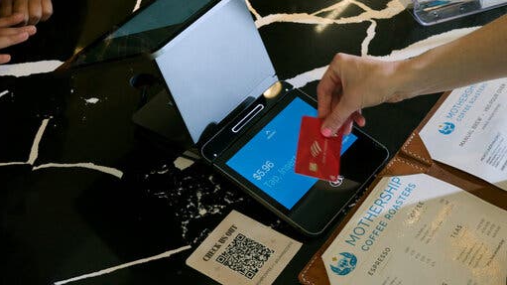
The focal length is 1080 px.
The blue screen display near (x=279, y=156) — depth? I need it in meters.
1.38 m
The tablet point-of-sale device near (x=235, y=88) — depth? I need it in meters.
1.44 m
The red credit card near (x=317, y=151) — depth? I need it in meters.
1.34 m
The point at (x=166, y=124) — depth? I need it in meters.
1.44 m
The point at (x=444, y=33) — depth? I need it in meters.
1.59 m
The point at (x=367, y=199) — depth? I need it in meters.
1.36 m
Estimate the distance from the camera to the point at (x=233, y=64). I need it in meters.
1.44 m
